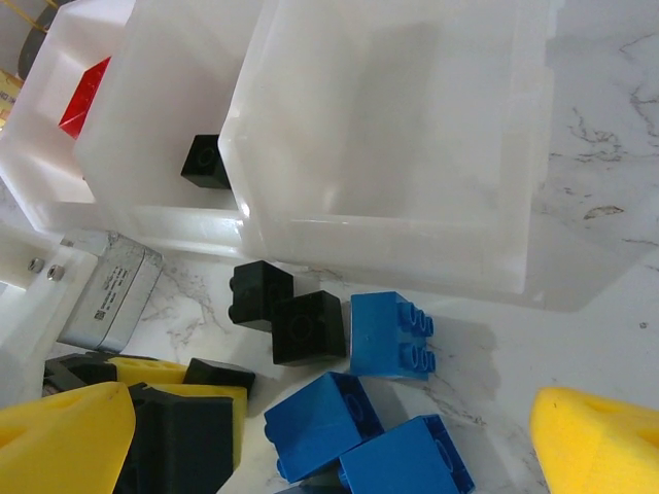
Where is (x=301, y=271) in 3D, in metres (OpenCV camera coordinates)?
(-0.016, 0.012, 0.238)

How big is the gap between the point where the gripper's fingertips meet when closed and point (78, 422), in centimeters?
5.1

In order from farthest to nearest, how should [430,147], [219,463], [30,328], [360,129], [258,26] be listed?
[360,129], [430,147], [258,26], [219,463], [30,328]

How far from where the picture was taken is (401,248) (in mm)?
172

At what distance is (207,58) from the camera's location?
0.998 feet

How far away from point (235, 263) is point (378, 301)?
0.131 metres

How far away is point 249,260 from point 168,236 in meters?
0.051

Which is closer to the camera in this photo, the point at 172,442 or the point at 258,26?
the point at 172,442

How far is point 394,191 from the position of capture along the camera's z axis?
0.224m

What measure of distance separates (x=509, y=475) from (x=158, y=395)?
145 mm

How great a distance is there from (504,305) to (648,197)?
0.075m

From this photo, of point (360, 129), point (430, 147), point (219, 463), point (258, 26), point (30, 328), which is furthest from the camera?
point (360, 129)

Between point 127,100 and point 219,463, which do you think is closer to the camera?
point 219,463

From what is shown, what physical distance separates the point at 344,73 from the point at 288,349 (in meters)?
0.165

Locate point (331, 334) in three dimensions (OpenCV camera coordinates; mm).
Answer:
(1, 41, 195)

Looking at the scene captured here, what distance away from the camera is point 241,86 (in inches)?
7.47

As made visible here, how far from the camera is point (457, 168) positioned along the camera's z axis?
0.212 m

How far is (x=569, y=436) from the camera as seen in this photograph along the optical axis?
80 mm

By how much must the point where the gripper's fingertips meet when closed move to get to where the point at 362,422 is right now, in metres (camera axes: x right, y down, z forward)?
(0.014, 0.038, 0.081)

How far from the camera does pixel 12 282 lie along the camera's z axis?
14.5 centimetres

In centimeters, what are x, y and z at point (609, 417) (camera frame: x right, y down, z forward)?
(5.1, 3.1, 7.3)

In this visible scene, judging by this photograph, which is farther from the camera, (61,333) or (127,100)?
(127,100)

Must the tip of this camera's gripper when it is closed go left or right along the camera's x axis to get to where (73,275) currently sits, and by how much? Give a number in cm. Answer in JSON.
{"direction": "left", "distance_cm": 9.0}

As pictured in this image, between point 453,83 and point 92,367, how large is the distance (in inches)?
9.34

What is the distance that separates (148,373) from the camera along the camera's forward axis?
0.203m

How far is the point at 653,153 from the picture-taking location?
0.575 ft

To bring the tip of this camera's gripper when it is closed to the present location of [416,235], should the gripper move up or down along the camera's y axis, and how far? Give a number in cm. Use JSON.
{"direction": "up", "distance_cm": 4.2}
